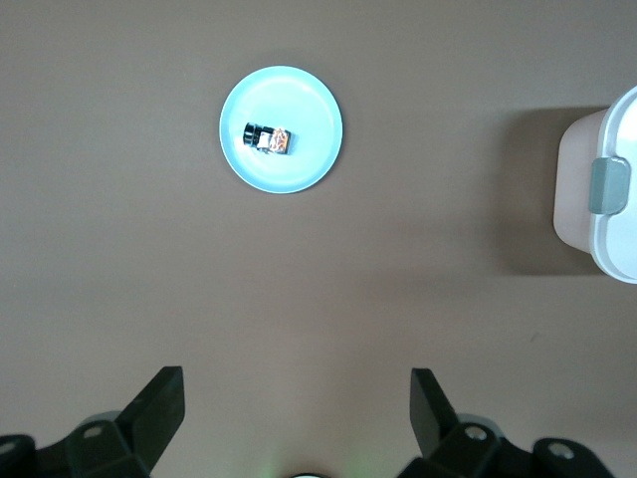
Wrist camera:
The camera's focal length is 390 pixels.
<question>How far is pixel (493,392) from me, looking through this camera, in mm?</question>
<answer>652</answer>
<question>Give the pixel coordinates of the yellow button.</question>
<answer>no yellow button in view</answer>
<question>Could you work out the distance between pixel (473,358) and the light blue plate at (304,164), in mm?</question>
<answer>423</answer>
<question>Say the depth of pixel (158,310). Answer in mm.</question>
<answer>650</answer>
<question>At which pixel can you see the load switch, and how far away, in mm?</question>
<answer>load switch not visible</answer>
